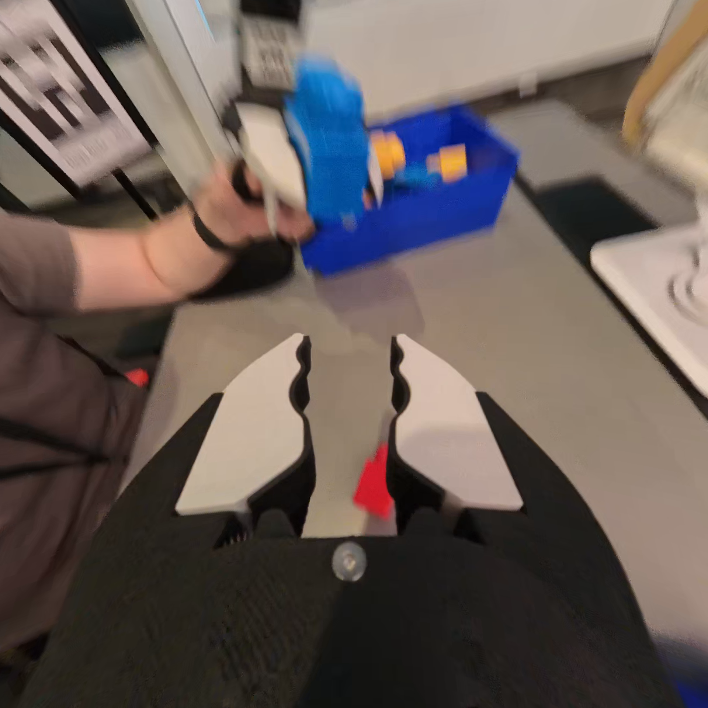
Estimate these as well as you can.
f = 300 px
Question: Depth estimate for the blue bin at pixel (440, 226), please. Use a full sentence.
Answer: Measured from the camera, the blue bin at pixel (440, 226) is 412 millimetres away.

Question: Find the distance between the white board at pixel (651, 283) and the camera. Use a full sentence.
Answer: In this image, the depth of the white board at pixel (651, 283) is roughly 338 millimetres.

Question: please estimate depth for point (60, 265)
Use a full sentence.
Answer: The depth of point (60, 265) is 349 millimetres.

